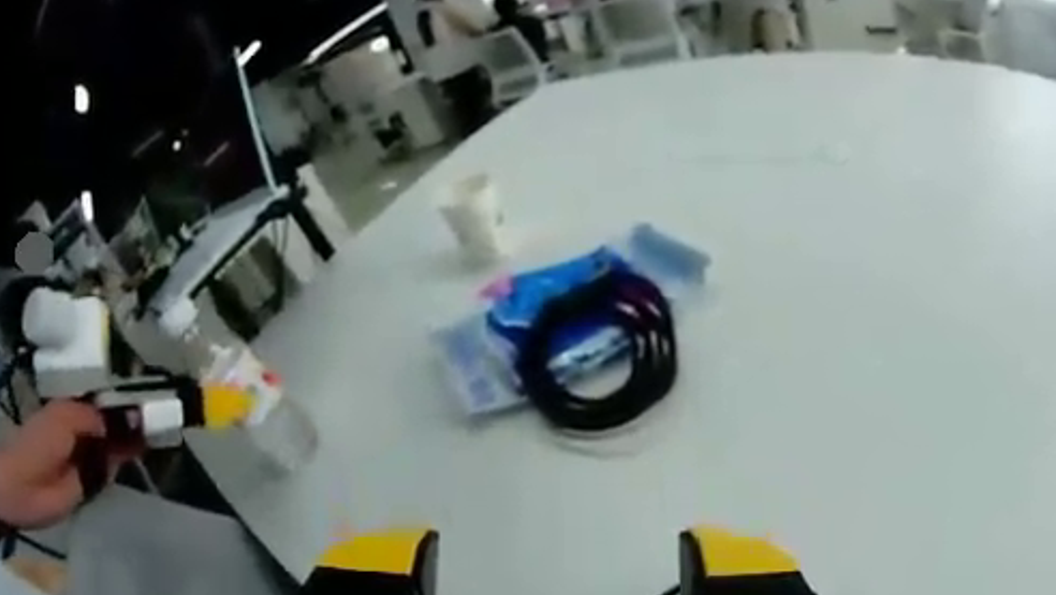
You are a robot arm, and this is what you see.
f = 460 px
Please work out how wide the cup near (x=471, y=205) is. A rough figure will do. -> About 5 cm, judging by the image.
